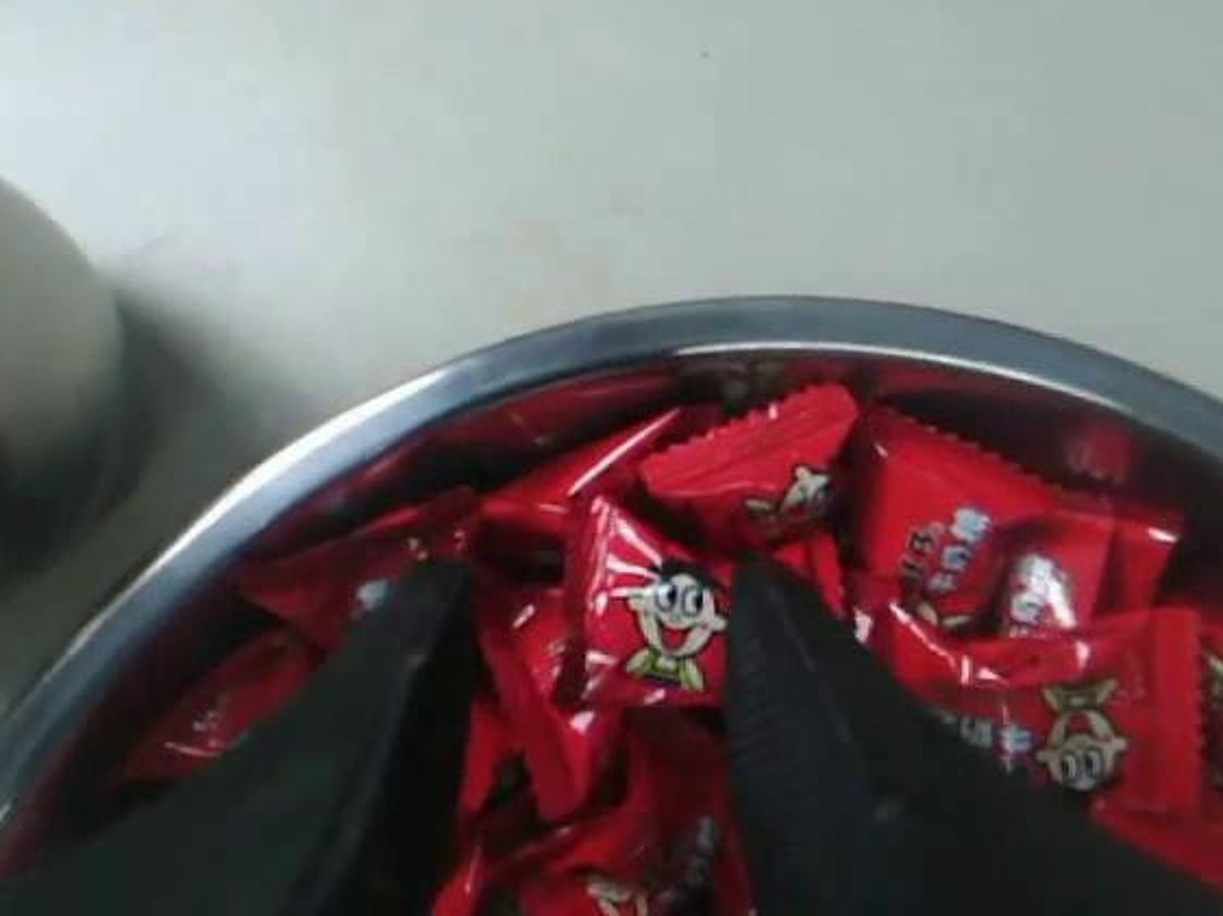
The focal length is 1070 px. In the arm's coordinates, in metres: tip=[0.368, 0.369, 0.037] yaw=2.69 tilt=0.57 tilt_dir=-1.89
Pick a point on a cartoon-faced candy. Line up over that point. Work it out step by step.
Cartoon-faced candy: at (669, 612)
Going straight down, the gripper lands at: (611, 623)
Error right in the image ~ 0.008 m
Error up in the image ~ 0.002 m
Image right, in the arm's axes = (cos(yaw), sin(yaw)) = (cos(2.69), sin(2.69)) = (-0.900, 0.436)
Image up, in the arm's axes = (-sin(yaw), cos(yaw)) = (-0.436, -0.900)
Move = error right * image right + error up * image up = 0.008 * (-0.900, 0.436) + 0.002 * (-0.436, -0.900) = (-0.008, 0.002) m
Goal = tip + move = (0.368, 0.369) + (-0.008, 0.002) = (0.360, 0.371) m
Distance to move = sqrt((-0.008)**2 + 0.002**2) = 0.008 m
Lined up to begin with (within 0.02 m)? 0.008 < 0.02, so yes
